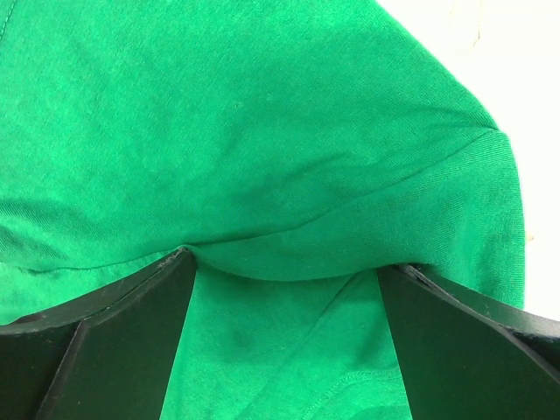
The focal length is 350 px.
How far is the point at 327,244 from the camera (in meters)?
0.13

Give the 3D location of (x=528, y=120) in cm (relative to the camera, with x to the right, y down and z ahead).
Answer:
(9.0, -3.5, 12.6)

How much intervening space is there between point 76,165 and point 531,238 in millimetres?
187

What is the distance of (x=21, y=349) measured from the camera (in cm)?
5.5

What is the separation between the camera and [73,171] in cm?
13.2

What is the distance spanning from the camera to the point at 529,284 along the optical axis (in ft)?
0.50

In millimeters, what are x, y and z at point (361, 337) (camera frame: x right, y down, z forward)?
(31, 51, 144)

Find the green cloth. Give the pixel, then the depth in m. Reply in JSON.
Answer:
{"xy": [262, 157], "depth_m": 0.124}

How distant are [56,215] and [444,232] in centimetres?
14.9

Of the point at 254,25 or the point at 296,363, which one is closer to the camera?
the point at 254,25

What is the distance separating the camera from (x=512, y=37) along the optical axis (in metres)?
0.12

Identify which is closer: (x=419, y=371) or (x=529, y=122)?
(x=419, y=371)

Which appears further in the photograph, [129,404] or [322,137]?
[322,137]

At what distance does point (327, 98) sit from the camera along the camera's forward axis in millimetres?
115

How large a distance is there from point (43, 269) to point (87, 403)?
3.84 inches

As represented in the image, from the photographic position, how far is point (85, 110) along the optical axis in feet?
0.41

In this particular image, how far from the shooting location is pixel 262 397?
0.16 m

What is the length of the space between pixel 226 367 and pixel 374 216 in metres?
0.09
